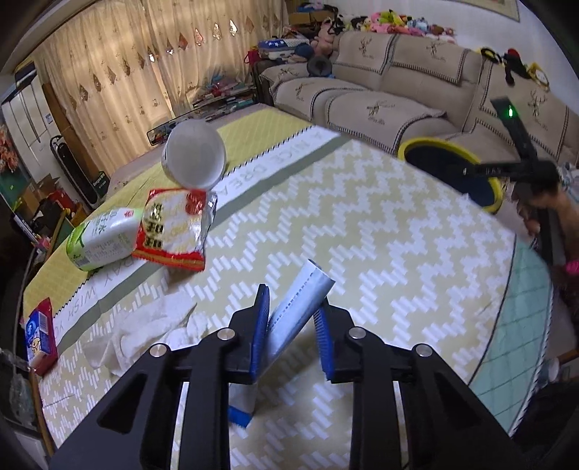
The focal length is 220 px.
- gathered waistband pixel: not in the image
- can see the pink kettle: no
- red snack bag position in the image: <172, 231>
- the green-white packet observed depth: 18.0 cm
